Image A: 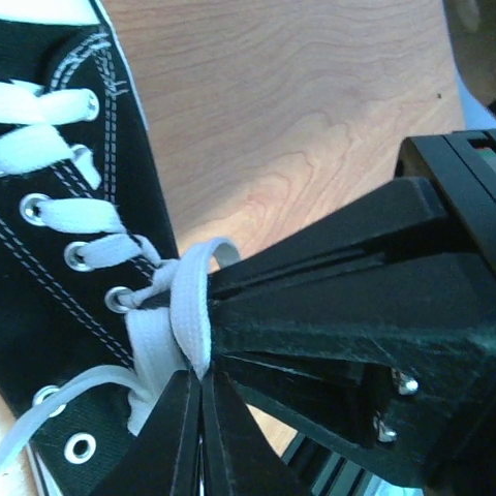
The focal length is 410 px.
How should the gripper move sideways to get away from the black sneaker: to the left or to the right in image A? right
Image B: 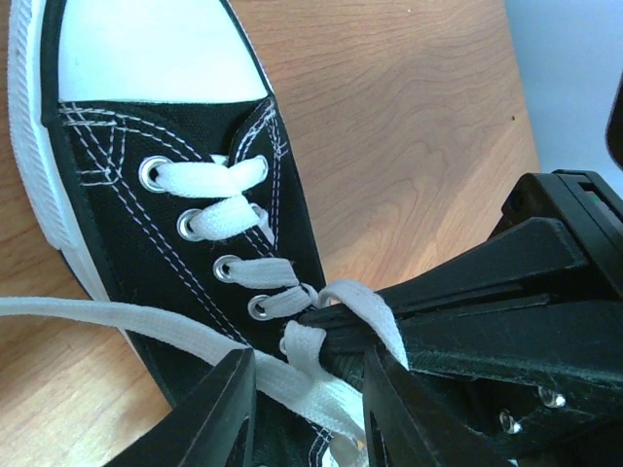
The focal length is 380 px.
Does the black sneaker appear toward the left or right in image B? left
